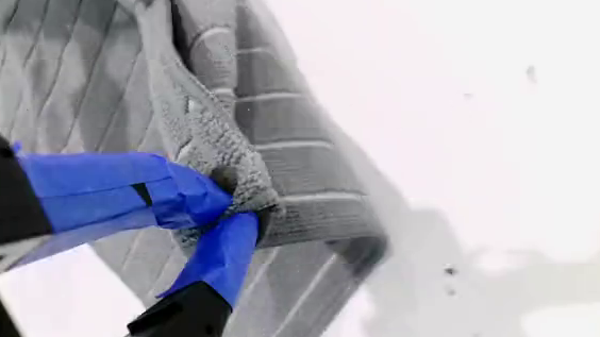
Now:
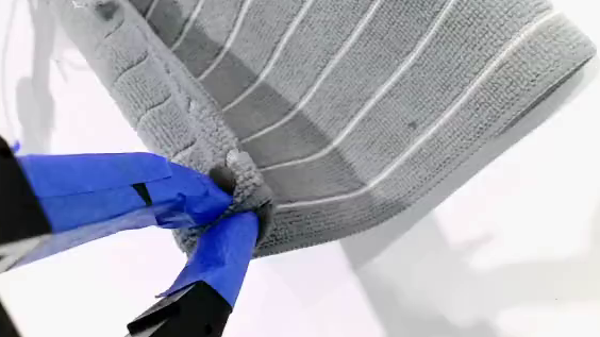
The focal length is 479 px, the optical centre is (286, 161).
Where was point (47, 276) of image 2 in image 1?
out of view
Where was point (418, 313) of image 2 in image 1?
out of view
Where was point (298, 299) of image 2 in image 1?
out of view
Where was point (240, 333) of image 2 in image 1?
out of view
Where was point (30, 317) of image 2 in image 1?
out of view
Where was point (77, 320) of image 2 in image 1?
out of view
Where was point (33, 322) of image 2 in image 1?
out of view
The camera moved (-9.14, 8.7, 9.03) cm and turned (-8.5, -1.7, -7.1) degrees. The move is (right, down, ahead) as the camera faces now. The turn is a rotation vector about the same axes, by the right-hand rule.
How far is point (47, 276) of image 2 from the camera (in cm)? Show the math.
In image 1: out of view, so can't triangulate
Depth by eye: about 31.6 cm
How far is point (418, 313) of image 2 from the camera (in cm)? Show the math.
In image 1: out of view, so can't triangulate
Depth by eye: about 18.5 cm
